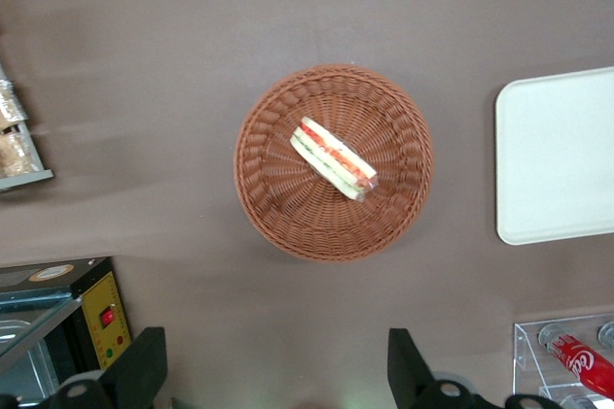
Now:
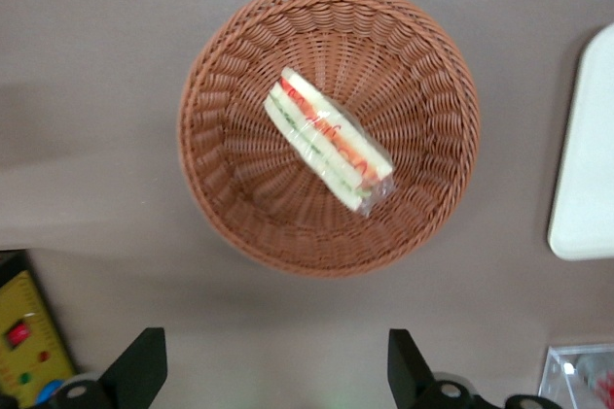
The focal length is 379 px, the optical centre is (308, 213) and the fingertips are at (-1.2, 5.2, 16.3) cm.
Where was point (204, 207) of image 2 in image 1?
[250, 212]
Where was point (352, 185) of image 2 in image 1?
[351, 183]
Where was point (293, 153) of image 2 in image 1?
[310, 174]
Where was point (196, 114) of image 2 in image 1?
[246, 148]
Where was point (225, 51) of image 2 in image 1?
[266, 107]
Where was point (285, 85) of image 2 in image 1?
[304, 127]
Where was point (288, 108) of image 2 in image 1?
[307, 141]
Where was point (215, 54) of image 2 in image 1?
[260, 110]
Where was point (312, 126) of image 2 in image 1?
[323, 151]
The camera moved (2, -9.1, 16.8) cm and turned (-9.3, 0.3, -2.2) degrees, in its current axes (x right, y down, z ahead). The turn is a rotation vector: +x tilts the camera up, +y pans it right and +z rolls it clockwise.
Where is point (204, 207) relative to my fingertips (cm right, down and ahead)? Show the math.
Same point in image 1: (250, 212)
Lens distortion: small
Corrected for the turn = (250, 212) rotated by (9.3, -0.3, 2.2) degrees = (248, 148)
Disparity in y = 148 − 207 = -59 px
Pixels from centre = 148 − 213 = -65 px
Depth = (focal length × move down − pixels from centre × move ahead) / disparity = (379 × (-9.1) − (-65) × 16.8) / (-59) = (-3448.9 − (-1092)) / (-59) = -2356.9 / (-59) = 39.9 cm
Right of the camera = (x − centre x) × depth / focal length = (204 − 308) × 39.9 / 379 = -10.9 cm
Down from the camera = (y − centre y) × depth / focal length = (207 − 213) × 39.9 / 379 = -0.6 cm
From the fingertips = (right, down, depth) − fingertips = (-10.9, -0.6, 39.9) − (-1.2, 5.2, 16.3) = (-9.7, -5.8, 23.6) cm
Would closing now pinch that exact spot? no
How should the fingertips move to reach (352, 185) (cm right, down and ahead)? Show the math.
Same point in image 1: (351, 183)
Lens distortion: small
Corrected for the turn = (351, 183) rotated by (9.3, -0.3, 2.2) degrees = (352, 121)
Disparity in y = 121 − 185 = -64 px
Pixels from centre = 121 − 213 = -92 px
Depth = (focal length × move down − pixels from centre × move ahead) / disparity = (379 × (-9.1) − (-92) × 16.8) / (-64) = (-3448.9 − (-1545.6)) / (-64) = -1903.3 / (-64) = 29.7 cm
Right of the camera = (x − centre x) × depth / focal length = (352 − 308) × 29.7 / 379 = 3.4 cm
Down from the camera = (y − centre y) × depth / focal length = (185 − 213) × 29.7 / 379 = -2.2 cm
From the fingertips = (right, down, depth) − fingertips = (3.4, -2.2, 29.7) − (-1.2, 5.2, 16.3) = (4.6, -7.4, 13.4) cm
Would closing now pinch that exact spot? no
